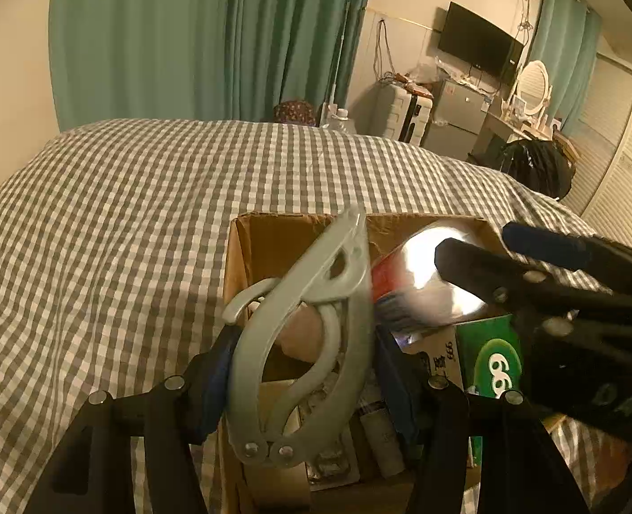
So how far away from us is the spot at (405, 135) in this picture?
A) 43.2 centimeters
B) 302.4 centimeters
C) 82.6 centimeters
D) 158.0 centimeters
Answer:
D
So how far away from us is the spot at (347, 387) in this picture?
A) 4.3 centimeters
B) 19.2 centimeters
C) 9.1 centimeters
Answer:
C
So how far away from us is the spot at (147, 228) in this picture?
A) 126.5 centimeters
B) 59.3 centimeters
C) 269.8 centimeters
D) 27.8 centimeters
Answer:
D
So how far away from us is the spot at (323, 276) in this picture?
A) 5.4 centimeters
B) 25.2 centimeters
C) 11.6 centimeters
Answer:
C
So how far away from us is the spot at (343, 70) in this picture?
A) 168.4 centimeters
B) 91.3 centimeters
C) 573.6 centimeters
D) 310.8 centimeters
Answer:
A
